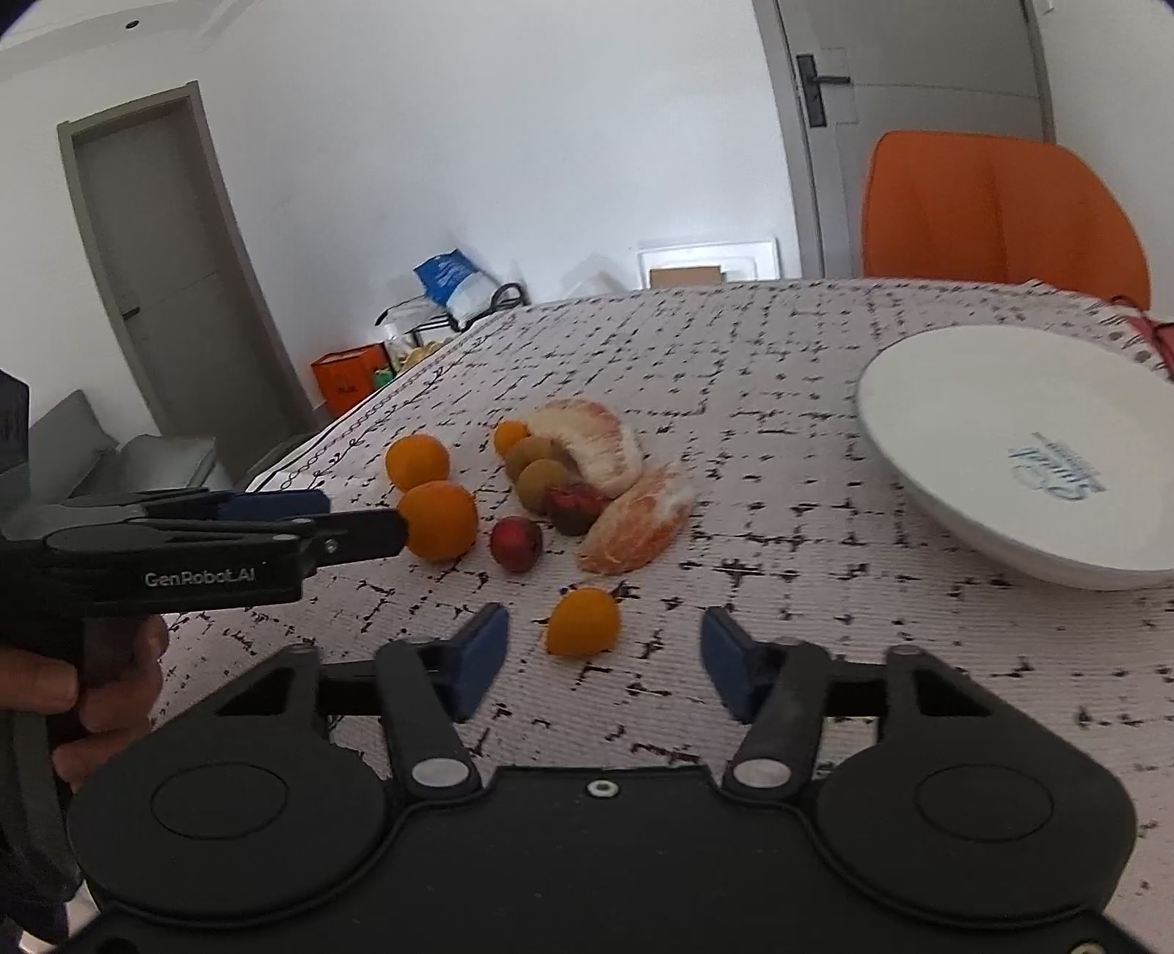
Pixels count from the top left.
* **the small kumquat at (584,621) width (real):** 2.7 centimeters
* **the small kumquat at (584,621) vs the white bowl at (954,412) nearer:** The small kumquat
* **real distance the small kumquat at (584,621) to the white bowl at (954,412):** 21.3 centimeters
